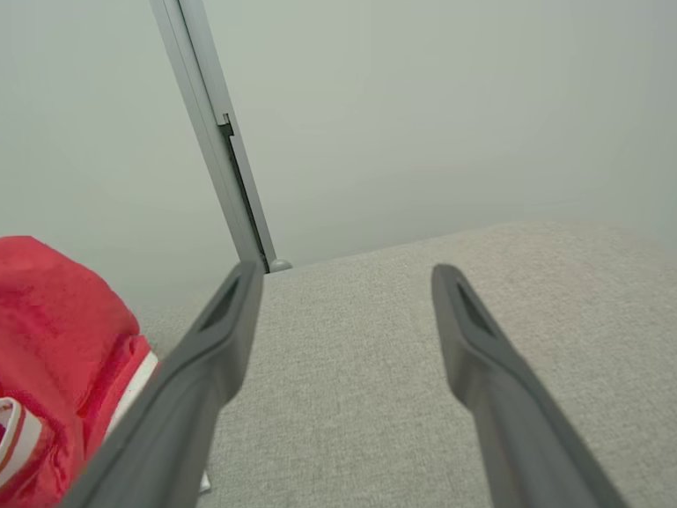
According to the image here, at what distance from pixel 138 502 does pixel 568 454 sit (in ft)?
0.195

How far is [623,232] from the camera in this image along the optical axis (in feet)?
1.279

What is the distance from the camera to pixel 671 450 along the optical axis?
0.648 ft

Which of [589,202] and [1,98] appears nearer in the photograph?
[1,98]

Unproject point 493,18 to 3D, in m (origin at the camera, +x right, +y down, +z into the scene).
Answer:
(0.219, -0.333, 0.595)

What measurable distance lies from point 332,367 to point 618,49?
0.651 metres

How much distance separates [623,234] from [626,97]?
0.386 metres

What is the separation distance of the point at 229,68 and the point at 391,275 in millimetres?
418

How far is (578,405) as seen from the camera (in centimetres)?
23.0

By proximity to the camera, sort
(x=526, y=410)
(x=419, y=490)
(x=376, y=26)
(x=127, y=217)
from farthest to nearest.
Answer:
(x=127, y=217), (x=376, y=26), (x=419, y=490), (x=526, y=410)

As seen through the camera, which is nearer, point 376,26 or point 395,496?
point 395,496

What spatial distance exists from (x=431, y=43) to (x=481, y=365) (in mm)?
631

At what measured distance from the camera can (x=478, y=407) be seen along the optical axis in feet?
0.250

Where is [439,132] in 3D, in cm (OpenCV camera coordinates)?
(15.7, -19.0, 66.5)

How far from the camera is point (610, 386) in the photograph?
0.775 feet

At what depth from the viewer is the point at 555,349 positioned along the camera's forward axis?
0.885 feet

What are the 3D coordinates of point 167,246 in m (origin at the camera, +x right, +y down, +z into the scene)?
(-0.289, -0.014, 0.738)

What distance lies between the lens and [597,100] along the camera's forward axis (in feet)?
2.120

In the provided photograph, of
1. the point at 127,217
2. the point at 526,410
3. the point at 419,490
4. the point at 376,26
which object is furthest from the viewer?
the point at 127,217

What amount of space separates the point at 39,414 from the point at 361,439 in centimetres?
16.8

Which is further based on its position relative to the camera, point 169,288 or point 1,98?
point 169,288

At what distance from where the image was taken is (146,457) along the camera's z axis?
0.061m

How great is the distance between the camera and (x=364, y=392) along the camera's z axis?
26.6cm
